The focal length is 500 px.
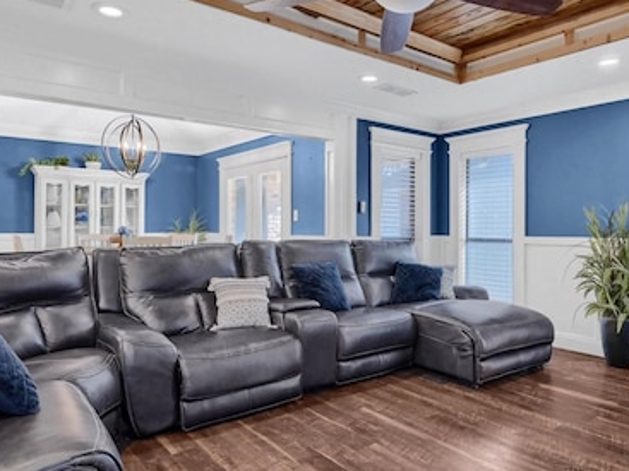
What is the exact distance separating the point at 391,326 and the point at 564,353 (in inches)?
79.6

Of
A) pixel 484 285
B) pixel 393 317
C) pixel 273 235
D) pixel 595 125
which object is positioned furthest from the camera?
pixel 273 235

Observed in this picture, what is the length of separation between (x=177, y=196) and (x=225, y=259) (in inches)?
212

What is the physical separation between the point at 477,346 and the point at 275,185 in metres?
4.38

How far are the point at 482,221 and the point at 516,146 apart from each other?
948 mm

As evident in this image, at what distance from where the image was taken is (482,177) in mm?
5790

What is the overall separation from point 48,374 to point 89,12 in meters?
2.15

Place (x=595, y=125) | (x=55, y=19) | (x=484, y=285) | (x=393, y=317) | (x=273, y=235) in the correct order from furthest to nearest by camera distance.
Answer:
1. (x=273, y=235)
2. (x=484, y=285)
3. (x=595, y=125)
4. (x=393, y=317)
5. (x=55, y=19)

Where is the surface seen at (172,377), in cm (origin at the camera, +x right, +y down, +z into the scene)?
(-78, 79, 280)

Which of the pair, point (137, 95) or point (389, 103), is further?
point (389, 103)

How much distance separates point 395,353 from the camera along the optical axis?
389 cm

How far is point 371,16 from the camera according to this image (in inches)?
144

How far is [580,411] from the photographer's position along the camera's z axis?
3.10 meters

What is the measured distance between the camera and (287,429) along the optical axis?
9.48 ft

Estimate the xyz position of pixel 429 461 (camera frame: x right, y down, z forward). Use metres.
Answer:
(0.57, 1.12, 2.45)

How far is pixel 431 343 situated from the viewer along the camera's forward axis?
3.84 metres

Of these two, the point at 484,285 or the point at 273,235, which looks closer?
the point at 484,285

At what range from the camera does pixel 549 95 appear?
15.8ft

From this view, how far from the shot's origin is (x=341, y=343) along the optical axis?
357cm

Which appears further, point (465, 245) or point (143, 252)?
point (465, 245)

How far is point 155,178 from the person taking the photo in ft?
28.1

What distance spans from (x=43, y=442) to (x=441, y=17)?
3.53 meters

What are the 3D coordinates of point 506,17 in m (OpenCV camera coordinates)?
(1.41, -1.59, 3.63)
